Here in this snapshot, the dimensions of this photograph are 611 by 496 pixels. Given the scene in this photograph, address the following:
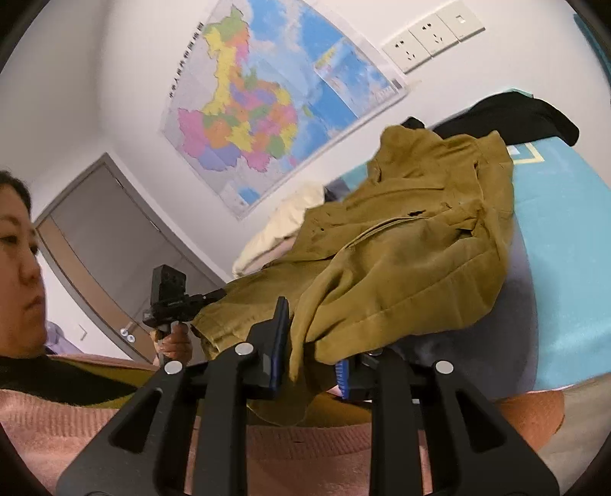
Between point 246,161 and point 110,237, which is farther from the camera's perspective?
point 110,237

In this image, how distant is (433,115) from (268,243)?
0.564m

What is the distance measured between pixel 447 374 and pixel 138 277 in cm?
176.0

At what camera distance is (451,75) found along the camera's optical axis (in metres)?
0.325

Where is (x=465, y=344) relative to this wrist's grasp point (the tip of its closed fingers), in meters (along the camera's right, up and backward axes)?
(0.127, -0.041, -0.017)

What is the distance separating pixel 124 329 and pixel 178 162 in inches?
47.07

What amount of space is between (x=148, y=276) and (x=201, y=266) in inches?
16.32

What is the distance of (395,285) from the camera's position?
86 millimetres

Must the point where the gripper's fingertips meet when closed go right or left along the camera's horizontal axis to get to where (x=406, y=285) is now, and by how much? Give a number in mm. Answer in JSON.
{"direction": "right", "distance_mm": 39}

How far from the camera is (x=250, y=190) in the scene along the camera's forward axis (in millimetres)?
935

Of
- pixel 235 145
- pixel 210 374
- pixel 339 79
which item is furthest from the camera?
pixel 235 145

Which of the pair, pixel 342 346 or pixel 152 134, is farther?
pixel 152 134

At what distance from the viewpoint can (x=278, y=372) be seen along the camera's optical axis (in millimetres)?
74

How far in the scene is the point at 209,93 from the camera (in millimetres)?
648

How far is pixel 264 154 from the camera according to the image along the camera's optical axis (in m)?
0.762

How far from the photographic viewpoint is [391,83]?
41.7 cm

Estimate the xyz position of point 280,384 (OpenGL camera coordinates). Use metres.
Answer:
(-0.009, -0.047, -0.072)

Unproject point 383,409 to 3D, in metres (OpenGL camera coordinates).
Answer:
(0.021, -0.044, -0.051)

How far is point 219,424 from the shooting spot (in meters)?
0.046

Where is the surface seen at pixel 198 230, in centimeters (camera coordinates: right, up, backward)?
(-69.9, 12.3, -141.7)

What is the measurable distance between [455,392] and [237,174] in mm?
972

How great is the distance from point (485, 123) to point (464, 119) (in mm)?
57

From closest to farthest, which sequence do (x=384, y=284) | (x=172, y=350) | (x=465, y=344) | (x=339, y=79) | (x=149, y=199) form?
(x=384, y=284) → (x=465, y=344) → (x=172, y=350) → (x=339, y=79) → (x=149, y=199)

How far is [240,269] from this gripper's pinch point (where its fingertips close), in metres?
0.728

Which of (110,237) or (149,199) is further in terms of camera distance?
(149,199)

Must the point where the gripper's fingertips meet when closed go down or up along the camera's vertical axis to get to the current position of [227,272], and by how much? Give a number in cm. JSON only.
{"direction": "down", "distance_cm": 13.7}

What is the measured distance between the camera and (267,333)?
9.0 centimetres
